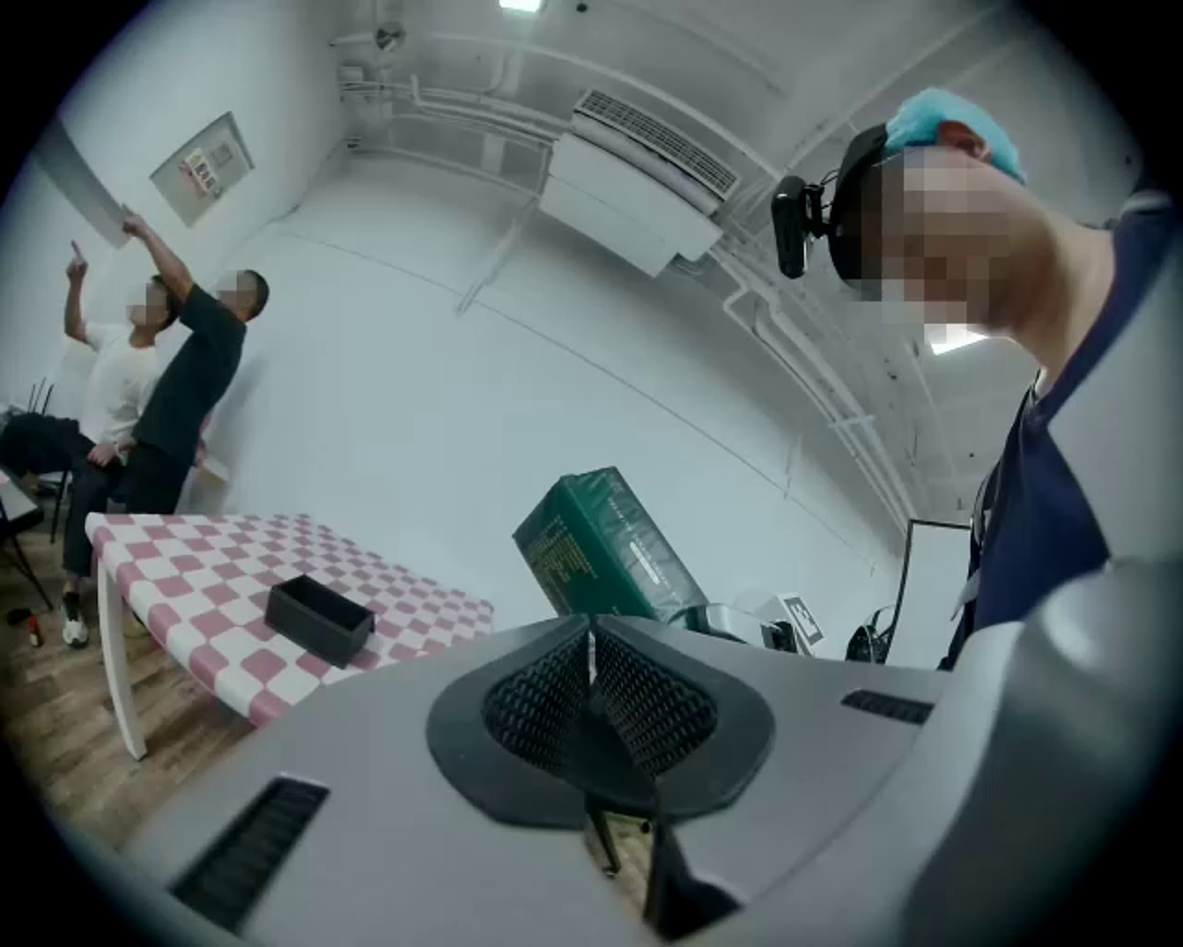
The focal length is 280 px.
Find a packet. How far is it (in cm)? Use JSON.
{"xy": [601, 552], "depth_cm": 16.0}
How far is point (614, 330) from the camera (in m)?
1.56
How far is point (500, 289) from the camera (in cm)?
136.4
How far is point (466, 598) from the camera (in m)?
1.13
